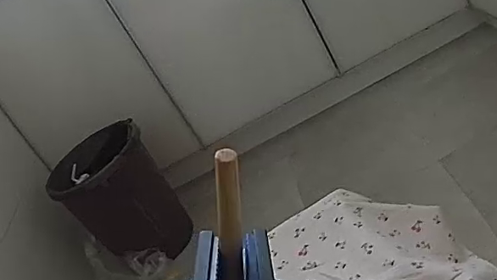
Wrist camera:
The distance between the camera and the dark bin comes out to 42.3 inches.
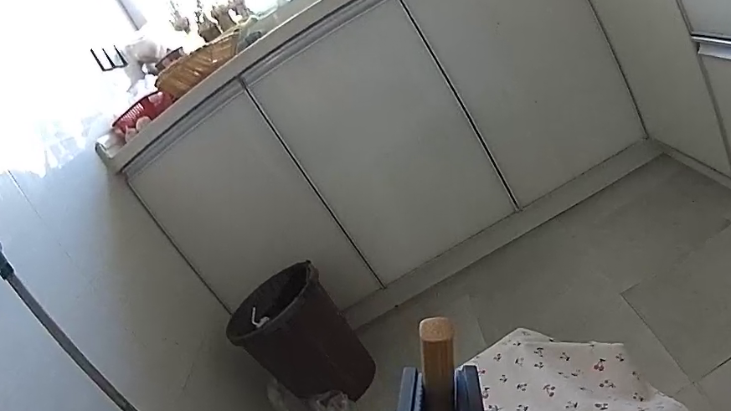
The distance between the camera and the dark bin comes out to 42.1 inches.
